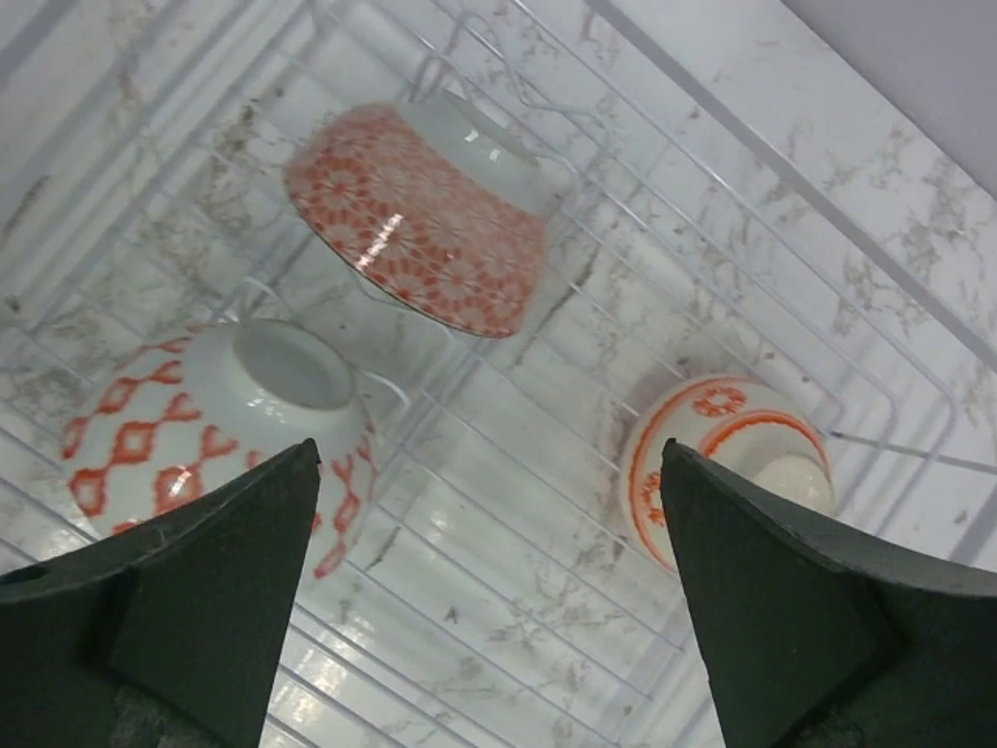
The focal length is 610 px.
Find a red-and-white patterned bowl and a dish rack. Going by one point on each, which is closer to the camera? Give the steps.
Red-and-white patterned bowl: pixel (209, 398), depth: about 19.8 cm
Dish rack: pixel (496, 614), depth: about 33.7 cm
Comparison: 19.8 < 33.7
Closer to the camera: red-and-white patterned bowl
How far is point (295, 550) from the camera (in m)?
0.132
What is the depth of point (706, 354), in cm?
35.5
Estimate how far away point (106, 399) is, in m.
0.202
